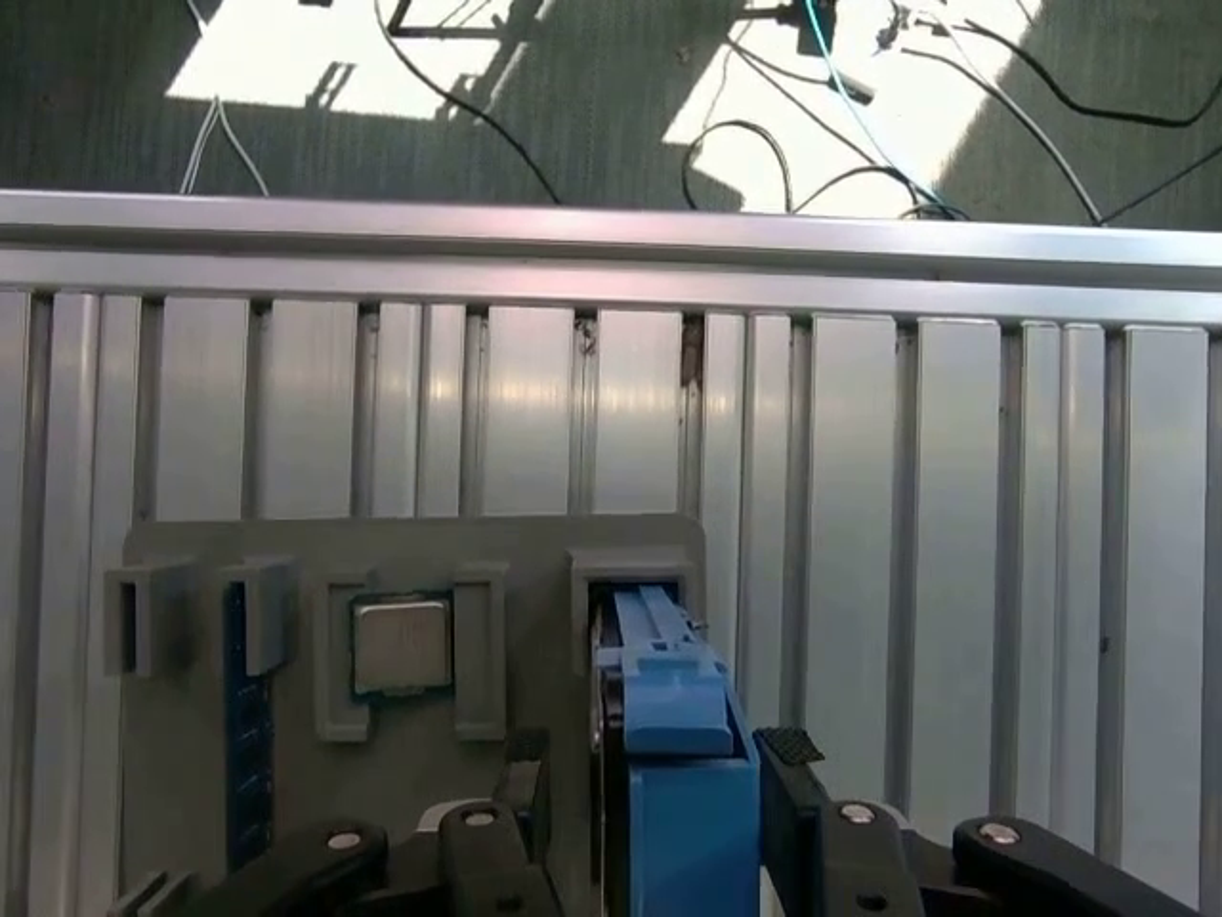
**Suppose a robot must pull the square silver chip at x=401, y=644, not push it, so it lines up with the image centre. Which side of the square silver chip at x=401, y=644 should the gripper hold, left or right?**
right

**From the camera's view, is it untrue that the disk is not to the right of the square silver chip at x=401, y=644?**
yes

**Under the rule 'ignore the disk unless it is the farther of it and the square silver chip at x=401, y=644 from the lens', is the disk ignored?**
yes

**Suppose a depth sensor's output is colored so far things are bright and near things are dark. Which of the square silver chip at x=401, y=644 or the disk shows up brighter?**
the square silver chip

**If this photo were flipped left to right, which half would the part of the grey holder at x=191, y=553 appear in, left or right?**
right

